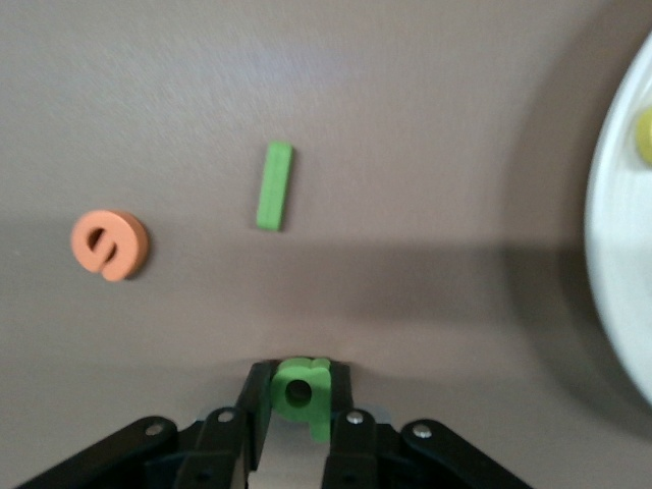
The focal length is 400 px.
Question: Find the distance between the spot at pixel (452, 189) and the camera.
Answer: 5.8 in

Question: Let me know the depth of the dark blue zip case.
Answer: no dark blue zip case in this image

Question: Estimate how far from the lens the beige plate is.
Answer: 5.4 in

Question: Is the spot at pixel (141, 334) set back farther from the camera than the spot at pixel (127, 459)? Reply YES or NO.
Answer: YES

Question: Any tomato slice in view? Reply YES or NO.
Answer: NO

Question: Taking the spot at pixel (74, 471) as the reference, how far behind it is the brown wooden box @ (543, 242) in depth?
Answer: not visible

